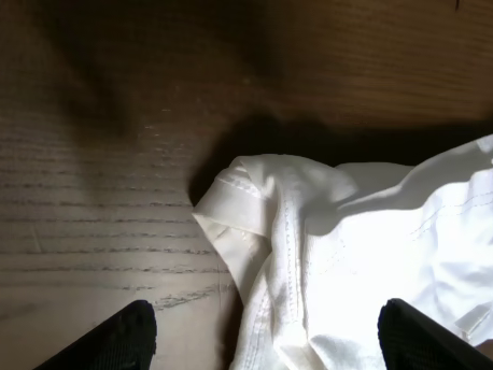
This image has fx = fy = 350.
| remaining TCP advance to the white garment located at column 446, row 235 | 8.1 cm |
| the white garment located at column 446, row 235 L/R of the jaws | right |
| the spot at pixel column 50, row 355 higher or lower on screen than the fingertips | lower |
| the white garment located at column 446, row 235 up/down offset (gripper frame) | down by 2.5 cm |
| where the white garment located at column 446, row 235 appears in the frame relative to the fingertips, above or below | above |
